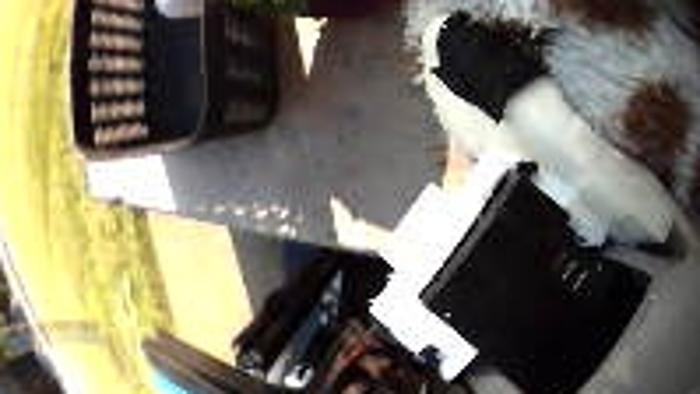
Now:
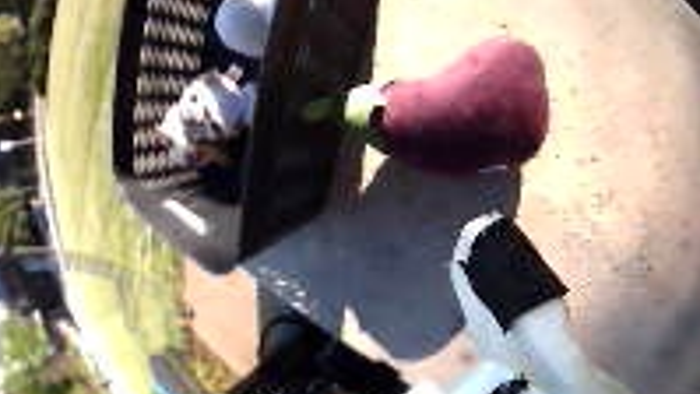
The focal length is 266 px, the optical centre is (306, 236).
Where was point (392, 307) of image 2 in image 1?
[373, 171]
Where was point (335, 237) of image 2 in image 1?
[298, 129]
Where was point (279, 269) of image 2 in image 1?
[256, 199]
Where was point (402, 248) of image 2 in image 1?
[360, 106]
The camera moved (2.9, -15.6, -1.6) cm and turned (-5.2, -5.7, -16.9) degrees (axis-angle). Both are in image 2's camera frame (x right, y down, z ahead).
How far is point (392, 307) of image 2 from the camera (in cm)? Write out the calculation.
In image 1: (373, 171)
Lens distortion: small
Without the rotation = (373, 171) rotated by (5.2, 5.7, 16.9) degrees = (424, 170)
Shift in y = 170 − 307 = -137 px
Pixels from centre = 170 − 236 = -66 px
Depth = (focal length × move down − pixels from centre × move ahead) / shift = (266 × (-15.6) − (-66) × (-1.6)) / (-137) = (-4149.6 − 105.6) / (-137) = -4255.2 / (-137) = 31.1 cm
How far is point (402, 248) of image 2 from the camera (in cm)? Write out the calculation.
In image 1: (360, 106)
Lens distortion: too large to triangulate
Depth ≈ 27.3 cm
